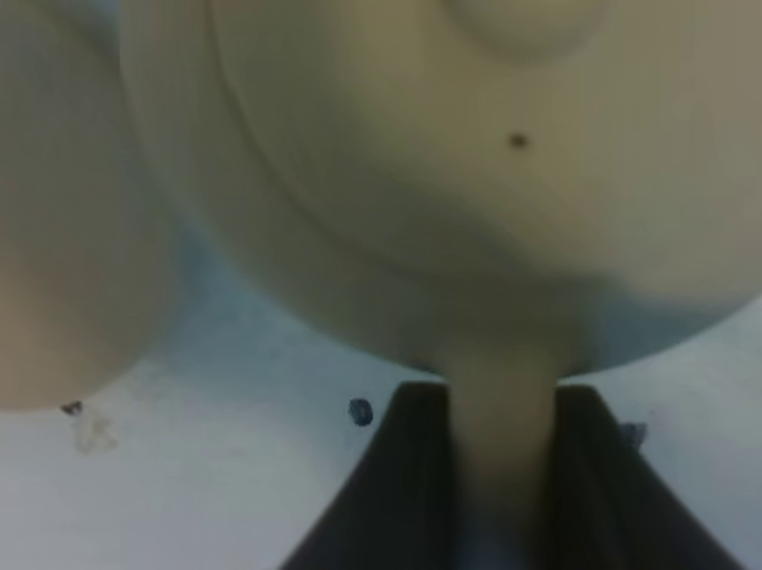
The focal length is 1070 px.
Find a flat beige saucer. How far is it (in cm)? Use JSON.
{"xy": [0, 220], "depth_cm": 24.0}
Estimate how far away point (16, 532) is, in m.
0.298
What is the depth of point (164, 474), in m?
0.281
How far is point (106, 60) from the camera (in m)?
0.233
